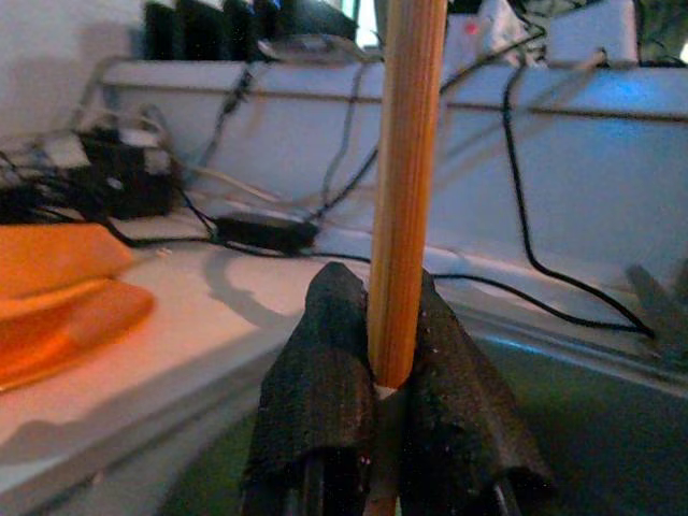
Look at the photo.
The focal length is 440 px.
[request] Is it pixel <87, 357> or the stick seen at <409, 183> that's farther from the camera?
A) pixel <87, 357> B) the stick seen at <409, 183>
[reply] A) pixel <87, 357>
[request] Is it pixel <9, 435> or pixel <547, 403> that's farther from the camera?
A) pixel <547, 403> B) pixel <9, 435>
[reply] A) pixel <547, 403>
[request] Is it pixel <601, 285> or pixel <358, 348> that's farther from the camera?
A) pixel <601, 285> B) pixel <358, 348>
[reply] A) pixel <601, 285>
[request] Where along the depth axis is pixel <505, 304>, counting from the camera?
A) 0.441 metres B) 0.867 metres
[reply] A) 0.441 metres
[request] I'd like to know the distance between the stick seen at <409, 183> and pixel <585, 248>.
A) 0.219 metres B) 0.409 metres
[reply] B) 0.409 metres
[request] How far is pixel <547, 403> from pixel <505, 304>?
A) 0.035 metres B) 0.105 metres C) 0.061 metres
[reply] B) 0.105 metres
